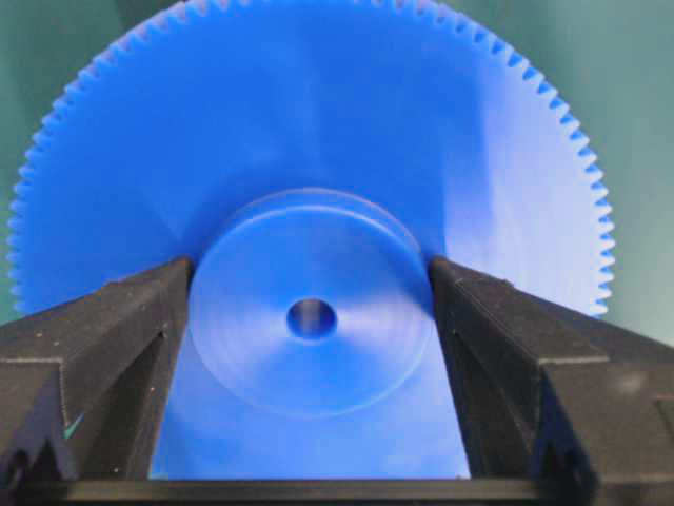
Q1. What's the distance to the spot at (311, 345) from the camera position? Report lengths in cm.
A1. 16.5 cm

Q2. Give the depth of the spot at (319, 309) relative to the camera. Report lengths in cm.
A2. 16.9 cm

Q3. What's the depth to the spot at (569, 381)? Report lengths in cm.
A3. 9.1 cm

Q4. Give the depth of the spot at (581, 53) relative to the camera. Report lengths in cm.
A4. 23.5 cm

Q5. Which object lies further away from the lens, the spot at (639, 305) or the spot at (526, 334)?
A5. the spot at (639, 305)

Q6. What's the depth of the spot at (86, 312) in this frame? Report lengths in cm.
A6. 12.2 cm

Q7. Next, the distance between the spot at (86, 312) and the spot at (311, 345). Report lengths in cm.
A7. 6.0 cm

